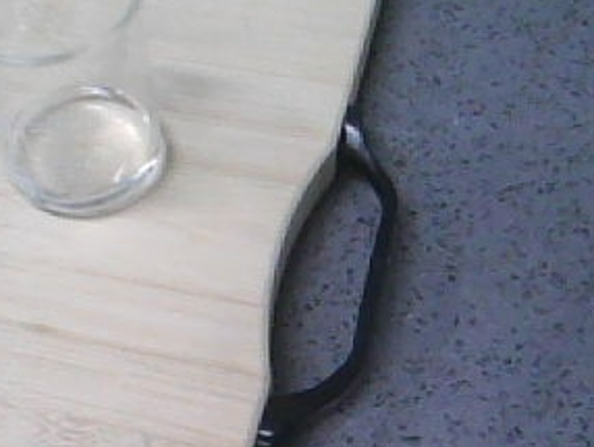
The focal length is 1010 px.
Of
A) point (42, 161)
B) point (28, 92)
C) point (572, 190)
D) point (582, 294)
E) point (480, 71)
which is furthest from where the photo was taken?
point (480, 71)

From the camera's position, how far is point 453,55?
329 millimetres

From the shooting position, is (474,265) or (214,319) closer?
(214,319)

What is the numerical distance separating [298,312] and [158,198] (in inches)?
1.90

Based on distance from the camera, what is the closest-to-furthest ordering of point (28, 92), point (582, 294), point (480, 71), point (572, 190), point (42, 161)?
point (28, 92) → point (42, 161) → point (582, 294) → point (572, 190) → point (480, 71)

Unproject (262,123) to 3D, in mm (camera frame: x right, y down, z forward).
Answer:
(-10, -28, 288)

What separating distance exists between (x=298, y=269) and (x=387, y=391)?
4.3 centimetres

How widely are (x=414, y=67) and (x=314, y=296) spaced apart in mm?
93

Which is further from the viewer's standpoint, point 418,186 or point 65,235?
point 418,186

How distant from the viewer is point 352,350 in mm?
252

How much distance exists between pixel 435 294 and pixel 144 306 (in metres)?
0.079

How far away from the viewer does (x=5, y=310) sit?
0.816 ft

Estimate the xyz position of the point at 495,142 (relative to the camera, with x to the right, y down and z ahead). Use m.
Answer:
(0.059, -0.024, 0.307)

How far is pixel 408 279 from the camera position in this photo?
27.7 cm

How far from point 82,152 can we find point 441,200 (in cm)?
10.3

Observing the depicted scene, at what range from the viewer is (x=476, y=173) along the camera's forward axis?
300 millimetres

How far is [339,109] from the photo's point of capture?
291 millimetres

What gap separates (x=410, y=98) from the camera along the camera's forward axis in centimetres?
31.8

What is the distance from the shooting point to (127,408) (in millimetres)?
233

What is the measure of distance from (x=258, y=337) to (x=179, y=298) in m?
0.023

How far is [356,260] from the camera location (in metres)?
0.280

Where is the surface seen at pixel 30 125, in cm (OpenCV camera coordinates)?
(-6.4, -2.3, 24.2)

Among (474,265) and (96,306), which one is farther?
(474,265)
